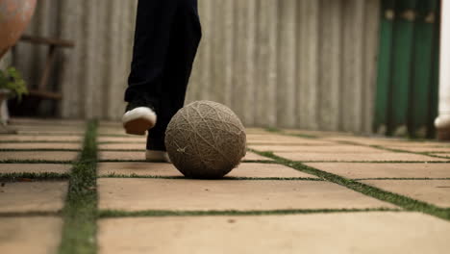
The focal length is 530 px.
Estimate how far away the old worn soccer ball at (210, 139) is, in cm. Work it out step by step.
Opposite edges: (164, 139), (246, 139)
True size ≈ 25.9 cm
Apparent size = 246 - 164 = 82 px
Distance from the camera = focal length * true size / apparent size = 530 * 25.9 / 82 = 167.4 cm
